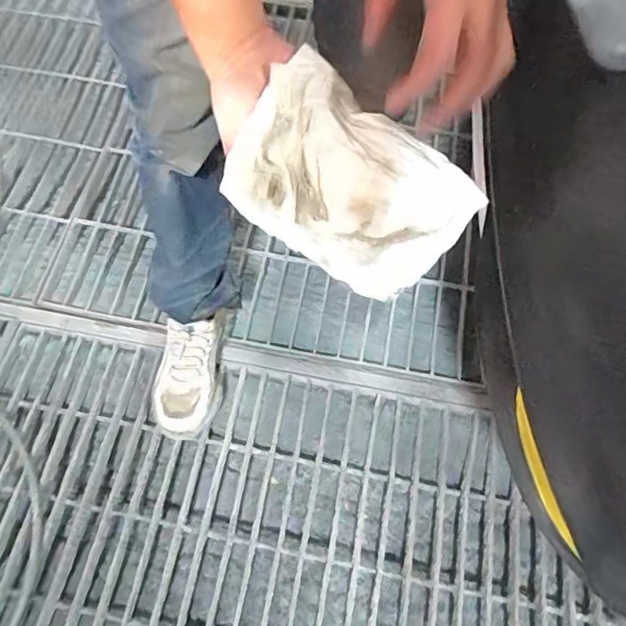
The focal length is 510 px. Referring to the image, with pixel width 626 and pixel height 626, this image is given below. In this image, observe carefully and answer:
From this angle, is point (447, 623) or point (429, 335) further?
point (429, 335)

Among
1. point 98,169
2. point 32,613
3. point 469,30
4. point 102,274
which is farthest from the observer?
point 98,169

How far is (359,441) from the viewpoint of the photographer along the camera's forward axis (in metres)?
0.85

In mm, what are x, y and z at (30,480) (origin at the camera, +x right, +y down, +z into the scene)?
(-443, 262, 803)

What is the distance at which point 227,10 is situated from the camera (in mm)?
342

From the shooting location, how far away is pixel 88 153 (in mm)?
1100

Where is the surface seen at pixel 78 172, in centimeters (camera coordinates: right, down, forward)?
(-50.2, -30.1, 107.9)

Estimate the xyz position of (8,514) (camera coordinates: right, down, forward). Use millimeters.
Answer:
(-480, 317, 806)

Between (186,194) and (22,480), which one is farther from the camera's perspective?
(22,480)

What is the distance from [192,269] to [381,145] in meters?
0.41

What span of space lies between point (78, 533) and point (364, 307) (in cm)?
60.2

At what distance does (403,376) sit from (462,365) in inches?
4.23

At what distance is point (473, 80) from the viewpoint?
12.24 inches

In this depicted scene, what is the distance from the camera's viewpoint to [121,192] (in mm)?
1067

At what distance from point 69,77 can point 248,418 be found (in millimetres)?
889

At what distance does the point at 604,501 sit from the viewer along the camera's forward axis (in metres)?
0.33

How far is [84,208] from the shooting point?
1.05 m

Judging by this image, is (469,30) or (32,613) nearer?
(469,30)

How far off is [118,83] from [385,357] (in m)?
0.88

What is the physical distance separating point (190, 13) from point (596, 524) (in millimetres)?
437

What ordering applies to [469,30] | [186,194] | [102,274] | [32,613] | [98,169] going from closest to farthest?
[469,30] → [186,194] → [32,613] → [102,274] → [98,169]

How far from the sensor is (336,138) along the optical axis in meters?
0.37

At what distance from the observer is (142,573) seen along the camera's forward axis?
77.1 centimetres
